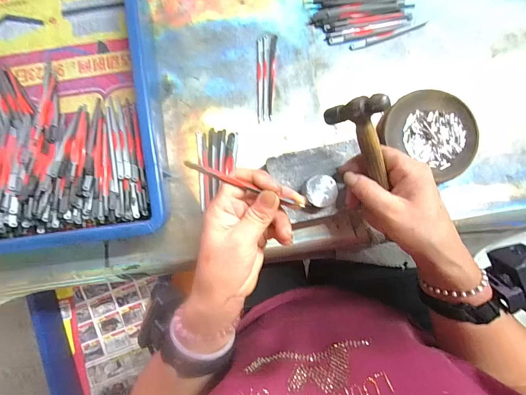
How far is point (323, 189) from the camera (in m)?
0.291
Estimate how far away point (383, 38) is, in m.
0.351
